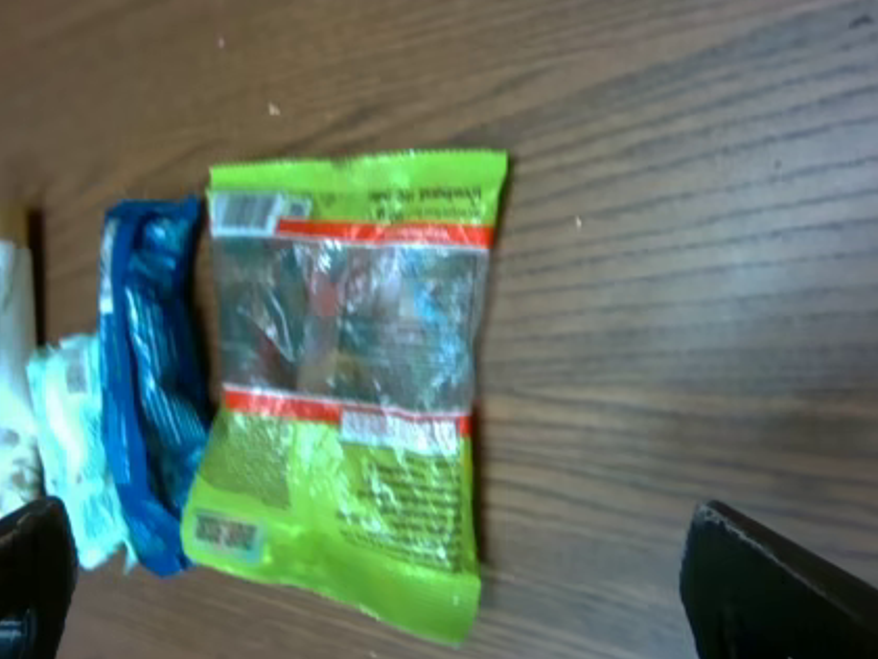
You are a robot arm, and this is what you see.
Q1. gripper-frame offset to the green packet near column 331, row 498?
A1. left: 0.018 metres / down: 0.115 metres / forward: 0.136 metres

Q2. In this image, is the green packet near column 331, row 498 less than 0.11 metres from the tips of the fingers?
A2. no

